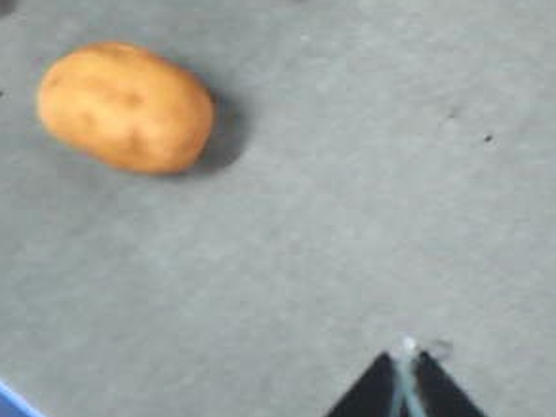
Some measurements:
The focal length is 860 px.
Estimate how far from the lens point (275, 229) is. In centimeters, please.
46.4 centimeters
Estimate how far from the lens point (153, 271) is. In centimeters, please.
46.4 centimeters
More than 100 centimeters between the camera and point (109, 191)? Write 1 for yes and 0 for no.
0
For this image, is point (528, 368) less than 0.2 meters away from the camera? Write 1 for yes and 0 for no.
0
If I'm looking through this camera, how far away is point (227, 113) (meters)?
0.496 meters
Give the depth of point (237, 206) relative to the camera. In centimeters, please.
47.3 centimeters
